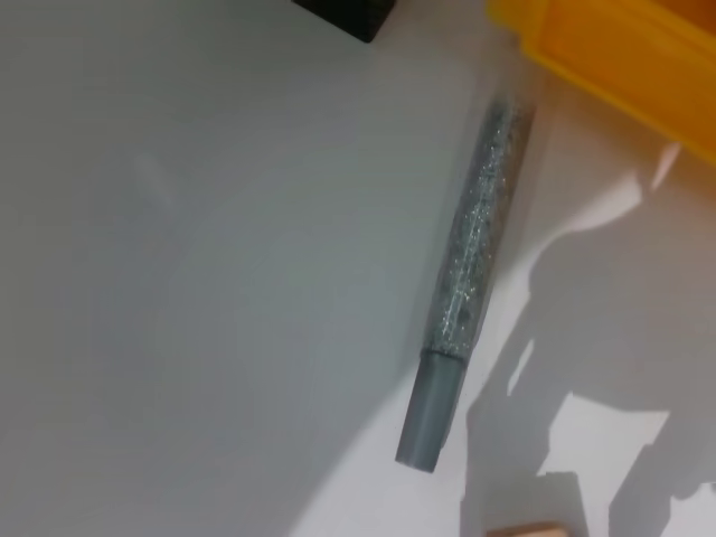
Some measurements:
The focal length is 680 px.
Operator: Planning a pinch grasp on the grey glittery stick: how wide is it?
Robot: 0.015 m.
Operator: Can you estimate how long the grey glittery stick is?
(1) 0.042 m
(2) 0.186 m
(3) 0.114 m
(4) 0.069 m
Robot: (3) 0.114 m
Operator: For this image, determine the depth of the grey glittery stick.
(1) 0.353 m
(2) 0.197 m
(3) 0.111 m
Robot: (2) 0.197 m
